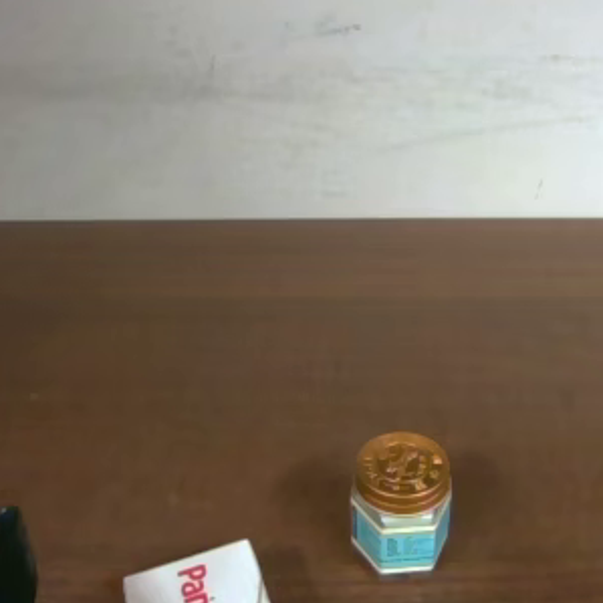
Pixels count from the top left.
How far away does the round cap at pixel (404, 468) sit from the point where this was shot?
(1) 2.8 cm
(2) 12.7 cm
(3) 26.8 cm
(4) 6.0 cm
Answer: (3) 26.8 cm
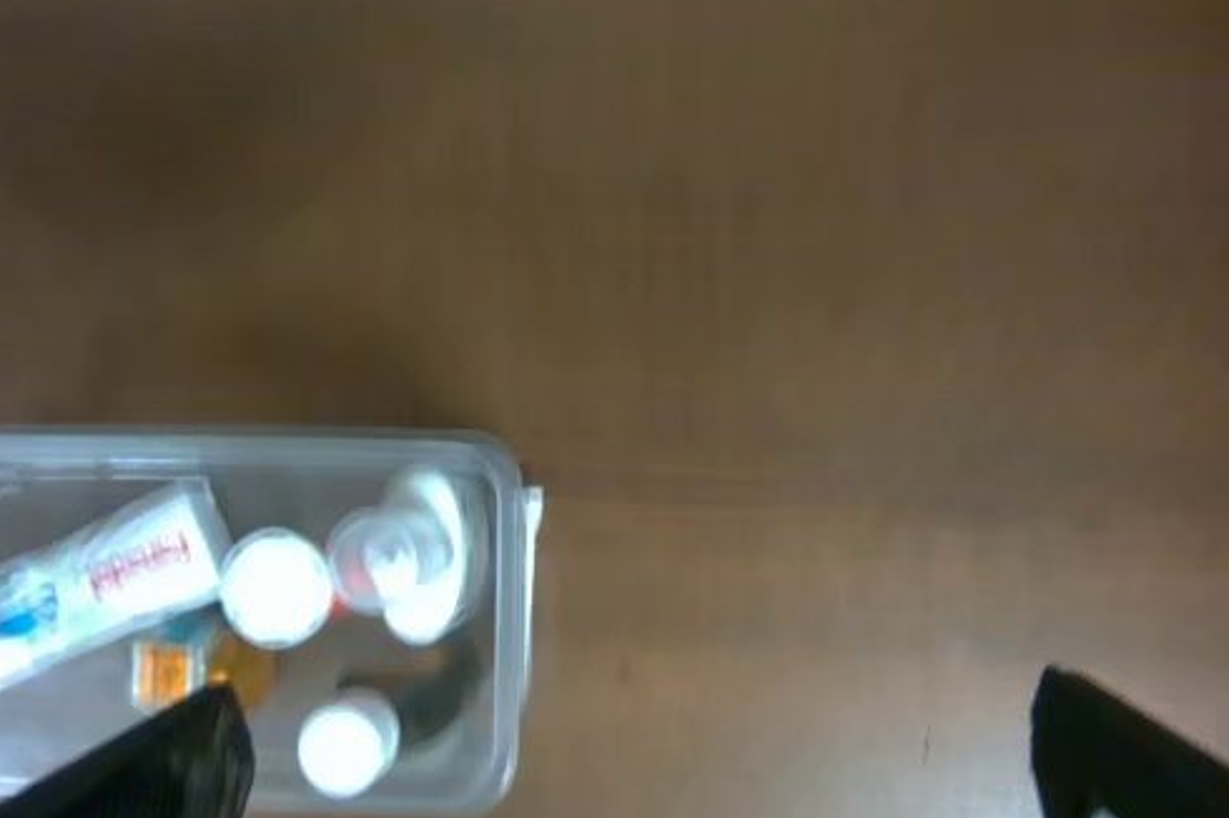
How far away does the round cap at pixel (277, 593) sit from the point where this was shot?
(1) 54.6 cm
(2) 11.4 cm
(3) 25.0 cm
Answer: (3) 25.0 cm
